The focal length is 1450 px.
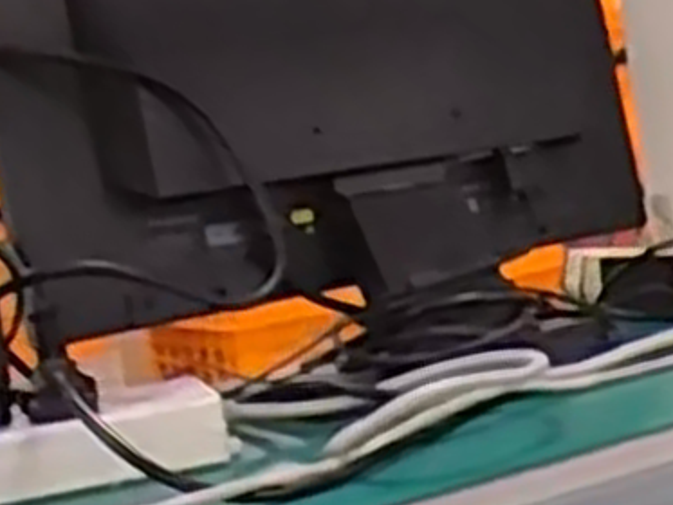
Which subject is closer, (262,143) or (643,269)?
(262,143)

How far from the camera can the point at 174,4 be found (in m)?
0.772

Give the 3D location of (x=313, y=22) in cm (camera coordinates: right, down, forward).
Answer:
(-1.3, -13.2, 83.4)

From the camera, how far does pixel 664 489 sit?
25.15 inches

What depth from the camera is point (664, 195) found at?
1.119 metres

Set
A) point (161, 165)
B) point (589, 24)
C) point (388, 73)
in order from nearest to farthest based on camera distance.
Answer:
1. point (161, 165)
2. point (388, 73)
3. point (589, 24)

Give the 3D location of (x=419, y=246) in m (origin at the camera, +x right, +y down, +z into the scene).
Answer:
(0.050, -0.004, 0.863)

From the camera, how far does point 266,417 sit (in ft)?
2.417

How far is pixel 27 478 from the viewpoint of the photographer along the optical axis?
63.5 cm

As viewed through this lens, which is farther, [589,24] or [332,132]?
[589,24]

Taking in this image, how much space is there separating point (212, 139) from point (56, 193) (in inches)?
4.05

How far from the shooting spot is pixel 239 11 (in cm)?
80.1

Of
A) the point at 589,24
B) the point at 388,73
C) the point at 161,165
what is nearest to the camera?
the point at 161,165

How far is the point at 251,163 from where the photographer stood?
0.778m

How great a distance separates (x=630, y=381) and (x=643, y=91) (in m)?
0.429

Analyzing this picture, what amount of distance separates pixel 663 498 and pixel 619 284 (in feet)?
1.095

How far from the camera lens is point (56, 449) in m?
0.646

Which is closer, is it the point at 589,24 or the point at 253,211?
the point at 253,211

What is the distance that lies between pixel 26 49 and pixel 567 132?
342 millimetres

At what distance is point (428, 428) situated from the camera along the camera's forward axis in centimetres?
67.1

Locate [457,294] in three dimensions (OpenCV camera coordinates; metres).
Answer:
(0.066, 0.023, 0.794)

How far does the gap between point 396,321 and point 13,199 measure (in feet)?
0.707

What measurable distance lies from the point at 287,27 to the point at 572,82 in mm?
213
